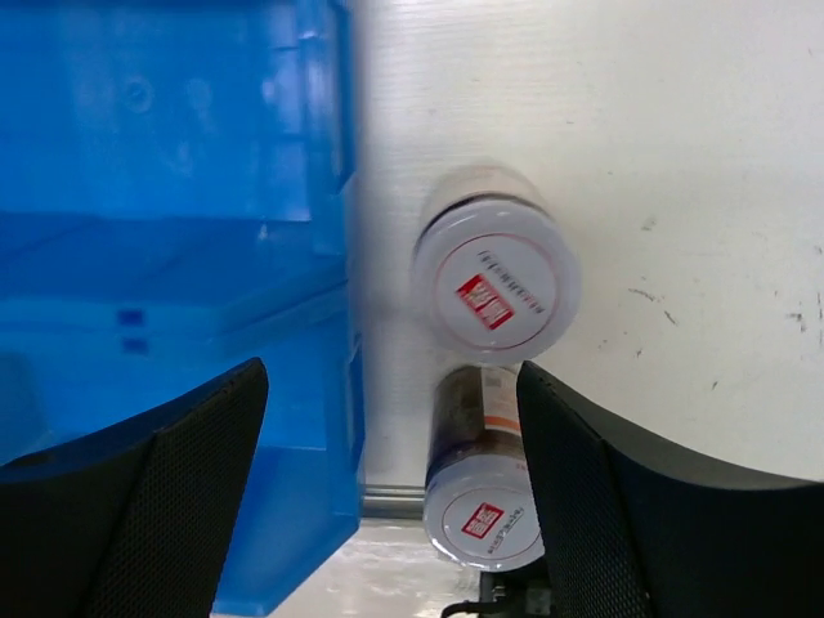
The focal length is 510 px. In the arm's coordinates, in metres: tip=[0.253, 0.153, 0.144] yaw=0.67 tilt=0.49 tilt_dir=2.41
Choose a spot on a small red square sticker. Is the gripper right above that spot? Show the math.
Small red square sticker: at (479, 295)
Going straight down, the gripper lands at: (424, 249)
Gap right in the image ≈ 0.026 m
Gap up in the image ≈ 0.011 m, ignoring height (the point only appears below the landing spot because of the viewpoint)
Image right, in the arm's axes = (cos(yaw), sin(yaw)) = (cos(0.67), sin(0.67)) = (0.784, 0.621)
Image up, in the arm's axes = (-sin(yaw), cos(yaw)) = (-0.621, 0.784)
Move = gap right * image right + gap up * image up = 0.026 * (0.784, 0.621) + 0.011 * (-0.621, 0.784) = (0.014, 0.025) m
New position = tip + move = (0.253, 0.153) + (0.014, 0.025) = (0.267, 0.178) m
Length of the move = sqrt(0.014^2 + 0.025^2) = 0.029 m
Lined up (within 0.02 m)? 0.029 >= 0.02, so no
